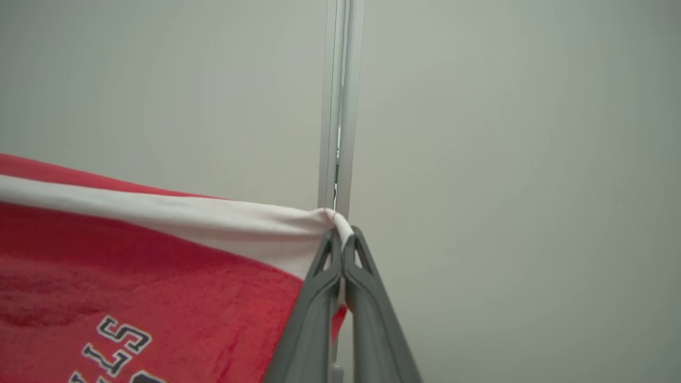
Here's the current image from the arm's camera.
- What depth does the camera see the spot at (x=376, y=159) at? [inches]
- 22.7 inches
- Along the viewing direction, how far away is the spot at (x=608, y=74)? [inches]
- 18.5 inches
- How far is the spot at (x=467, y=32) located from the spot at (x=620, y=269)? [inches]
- 22.4 inches
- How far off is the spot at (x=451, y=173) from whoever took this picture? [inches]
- 21.7 inches
